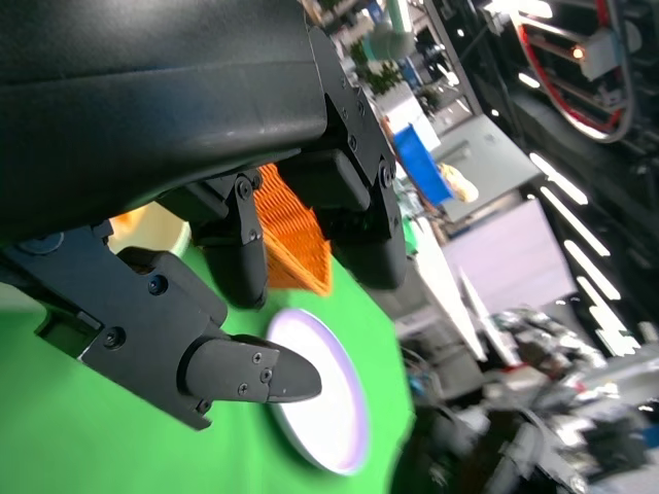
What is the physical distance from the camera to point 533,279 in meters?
4.191

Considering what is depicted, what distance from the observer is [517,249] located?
13.680 ft

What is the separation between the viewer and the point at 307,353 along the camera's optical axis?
528mm

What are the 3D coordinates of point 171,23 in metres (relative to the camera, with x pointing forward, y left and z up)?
(0.070, 0.029, 0.040)

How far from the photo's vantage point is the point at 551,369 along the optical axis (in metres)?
2.531

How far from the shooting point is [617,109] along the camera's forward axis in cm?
357.3

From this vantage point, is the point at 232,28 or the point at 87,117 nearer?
the point at 87,117

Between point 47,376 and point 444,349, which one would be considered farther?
point 444,349

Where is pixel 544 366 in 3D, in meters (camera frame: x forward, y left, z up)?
(2.678, -1.388, -0.795)

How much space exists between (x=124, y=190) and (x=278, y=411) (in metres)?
0.389

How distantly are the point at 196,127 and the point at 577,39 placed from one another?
4.284 m

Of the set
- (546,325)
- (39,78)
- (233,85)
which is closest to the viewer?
(39,78)

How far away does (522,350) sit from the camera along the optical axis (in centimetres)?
291.1

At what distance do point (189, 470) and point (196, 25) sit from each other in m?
0.331

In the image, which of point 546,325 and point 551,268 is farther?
point 551,268

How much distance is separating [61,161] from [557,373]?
286.9cm

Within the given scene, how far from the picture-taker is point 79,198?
6.4 centimetres

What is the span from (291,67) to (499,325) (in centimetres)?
299.4

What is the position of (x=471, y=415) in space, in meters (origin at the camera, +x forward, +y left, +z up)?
(2.537, -0.850, -1.058)

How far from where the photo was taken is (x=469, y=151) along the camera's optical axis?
1562 millimetres

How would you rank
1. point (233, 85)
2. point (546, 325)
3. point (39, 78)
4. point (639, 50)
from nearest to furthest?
point (39, 78) → point (233, 85) → point (546, 325) → point (639, 50)

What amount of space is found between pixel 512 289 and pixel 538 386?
1.932 meters

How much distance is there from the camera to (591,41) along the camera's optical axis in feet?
10.498
